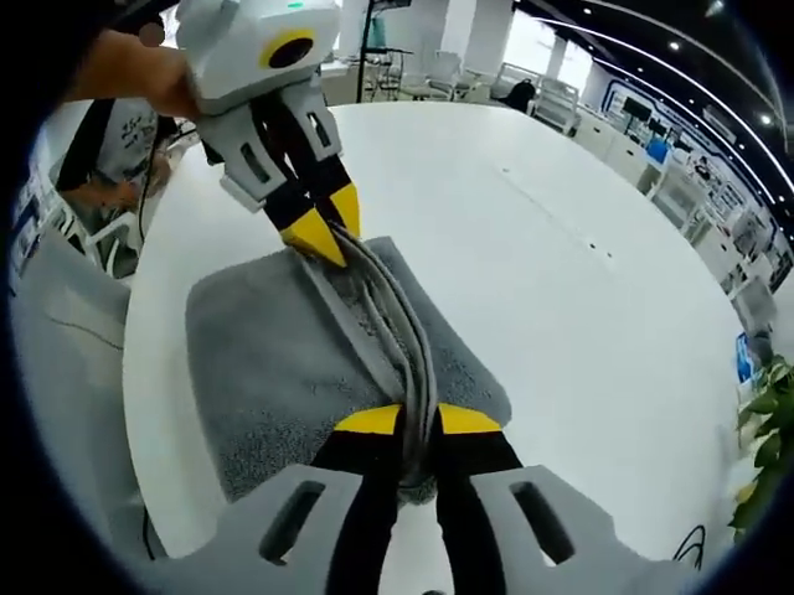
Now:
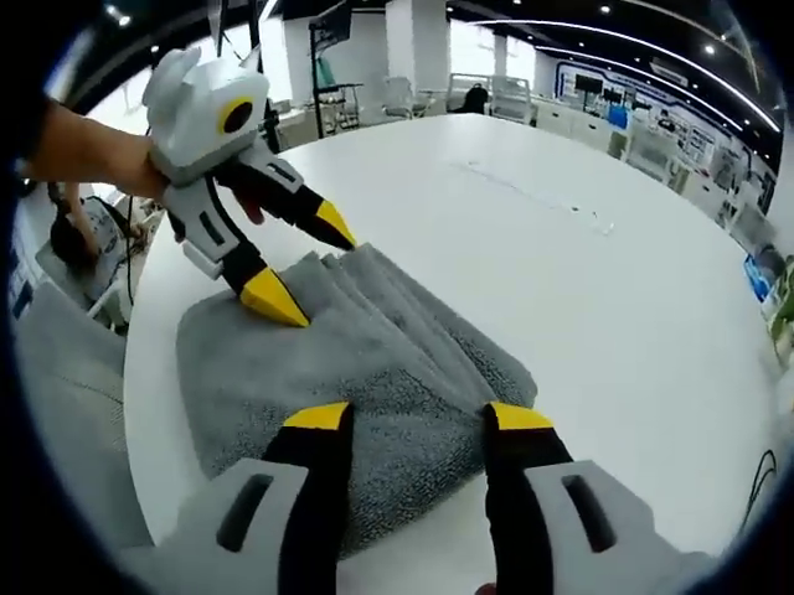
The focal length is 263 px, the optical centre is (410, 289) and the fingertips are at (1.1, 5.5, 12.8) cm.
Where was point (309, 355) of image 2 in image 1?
[311, 346]
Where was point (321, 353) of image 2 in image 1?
[322, 346]
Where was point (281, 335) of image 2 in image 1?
[292, 325]
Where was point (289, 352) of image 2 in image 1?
[294, 342]
